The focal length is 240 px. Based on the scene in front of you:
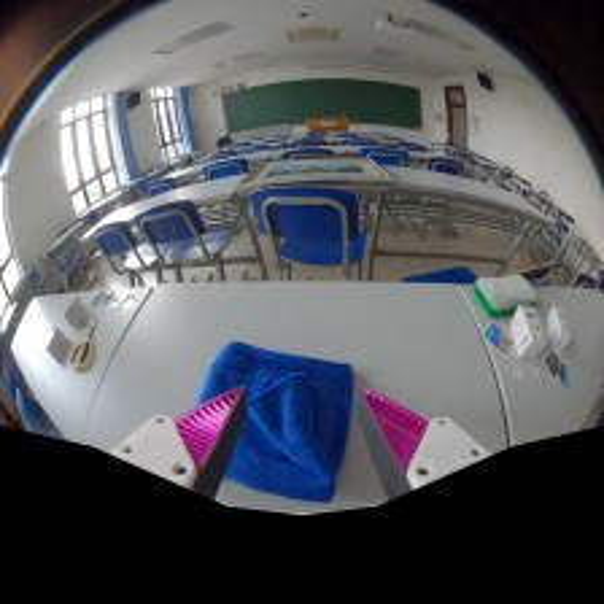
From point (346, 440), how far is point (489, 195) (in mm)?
1239

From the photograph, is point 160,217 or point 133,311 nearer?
point 133,311

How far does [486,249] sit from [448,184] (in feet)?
4.879

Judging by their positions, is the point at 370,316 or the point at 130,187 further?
the point at 130,187

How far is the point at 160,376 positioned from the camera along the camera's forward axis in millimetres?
281

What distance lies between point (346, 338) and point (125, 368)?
13.84 inches

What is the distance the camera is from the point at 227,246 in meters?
1.239

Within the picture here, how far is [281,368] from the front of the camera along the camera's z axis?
25.3 cm

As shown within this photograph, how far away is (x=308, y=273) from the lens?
1.646 metres

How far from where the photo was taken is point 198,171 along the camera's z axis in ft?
5.608

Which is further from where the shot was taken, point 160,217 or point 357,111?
point 357,111

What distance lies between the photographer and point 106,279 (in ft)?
7.217

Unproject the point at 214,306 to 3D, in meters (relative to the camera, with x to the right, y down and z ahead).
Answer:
(-0.148, 0.008, 0.379)

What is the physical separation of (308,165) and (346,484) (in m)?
1.221

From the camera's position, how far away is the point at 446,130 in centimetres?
397.4

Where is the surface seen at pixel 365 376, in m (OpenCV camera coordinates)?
(0.075, 0.089, 0.264)

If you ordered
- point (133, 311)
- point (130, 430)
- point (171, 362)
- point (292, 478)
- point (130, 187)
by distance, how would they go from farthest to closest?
point (130, 187)
point (133, 311)
point (171, 362)
point (130, 430)
point (292, 478)

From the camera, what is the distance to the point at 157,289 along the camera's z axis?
17.04 inches

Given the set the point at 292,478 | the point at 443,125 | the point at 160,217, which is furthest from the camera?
the point at 443,125

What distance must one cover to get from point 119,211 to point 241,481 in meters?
1.811

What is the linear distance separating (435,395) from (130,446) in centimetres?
28.9

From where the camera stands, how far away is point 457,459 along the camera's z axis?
59 millimetres

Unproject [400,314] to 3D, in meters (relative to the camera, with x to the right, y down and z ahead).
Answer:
(0.145, 0.019, 0.329)
